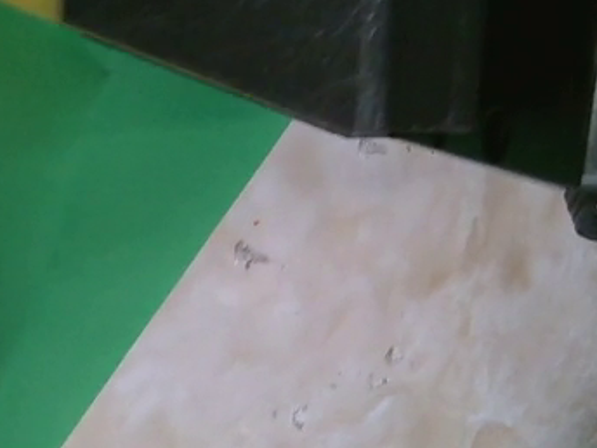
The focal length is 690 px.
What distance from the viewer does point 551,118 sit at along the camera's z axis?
0.066m

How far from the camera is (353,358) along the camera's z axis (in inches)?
8.22

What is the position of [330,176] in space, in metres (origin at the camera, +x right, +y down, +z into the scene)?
(0.008, -0.013, 0.187)

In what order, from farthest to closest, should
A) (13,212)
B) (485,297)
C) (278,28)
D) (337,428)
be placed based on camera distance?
(485,297)
(337,428)
(13,212)
(278,28)

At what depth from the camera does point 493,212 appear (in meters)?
0.263

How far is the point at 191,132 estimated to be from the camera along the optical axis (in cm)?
14.7

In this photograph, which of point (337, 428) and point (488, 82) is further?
point (337, 428)

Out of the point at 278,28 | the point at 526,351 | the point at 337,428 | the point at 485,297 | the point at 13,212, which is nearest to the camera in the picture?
the point at 278,28

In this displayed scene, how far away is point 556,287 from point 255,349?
0.195 meters

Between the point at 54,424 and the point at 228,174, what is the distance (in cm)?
6.6

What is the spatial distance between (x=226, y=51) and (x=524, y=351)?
277 millimetres

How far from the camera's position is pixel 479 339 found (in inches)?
10.78

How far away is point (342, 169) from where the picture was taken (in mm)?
190

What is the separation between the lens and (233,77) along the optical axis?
0.065 metres

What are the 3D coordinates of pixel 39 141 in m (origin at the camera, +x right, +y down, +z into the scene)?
(-0.047, -0.015, 0.120)

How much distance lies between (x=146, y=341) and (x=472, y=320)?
15.5cm

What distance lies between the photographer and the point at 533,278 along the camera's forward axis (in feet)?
0.991

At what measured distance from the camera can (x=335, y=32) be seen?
0.067 metres

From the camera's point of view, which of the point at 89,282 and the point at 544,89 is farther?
the point at 89,282

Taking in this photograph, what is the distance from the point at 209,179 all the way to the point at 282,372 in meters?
0.061

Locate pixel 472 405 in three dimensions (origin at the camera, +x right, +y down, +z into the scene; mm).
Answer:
(69, 73, 279)

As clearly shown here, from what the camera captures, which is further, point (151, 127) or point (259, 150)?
point (259, 150)

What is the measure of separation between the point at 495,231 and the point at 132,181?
16.9cm
